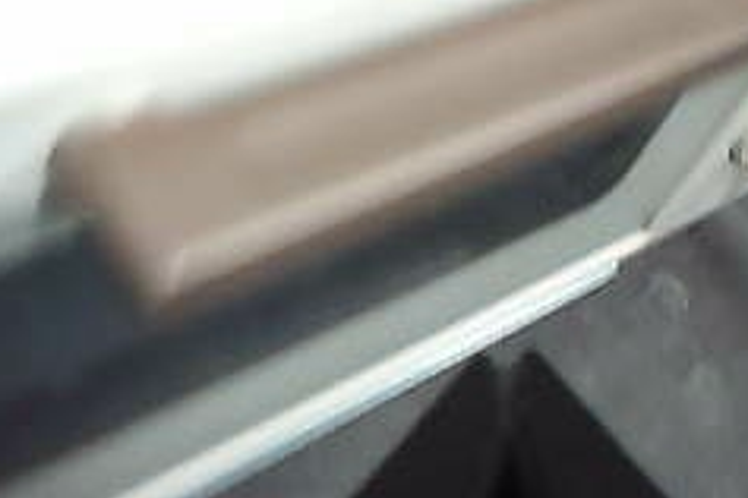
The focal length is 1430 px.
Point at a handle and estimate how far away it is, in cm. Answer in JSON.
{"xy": [209, 196], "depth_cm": 19.6}
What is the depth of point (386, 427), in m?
0.41
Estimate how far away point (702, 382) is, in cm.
45.5
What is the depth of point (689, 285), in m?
0.48
